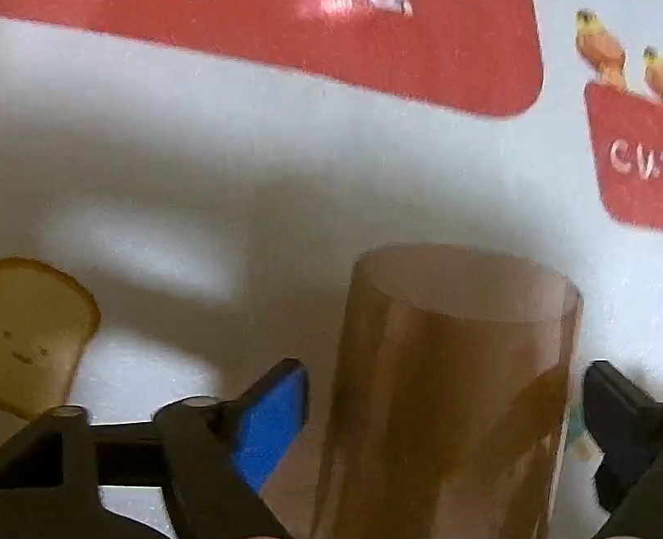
Measured from the camera, pixel (413, 16) is 24 cm away.
By my estimate, pixel (85, 101) is 18 cm from the camera.
Pixel (109, 216) and pixel (216, 14) are 8 cm apart.
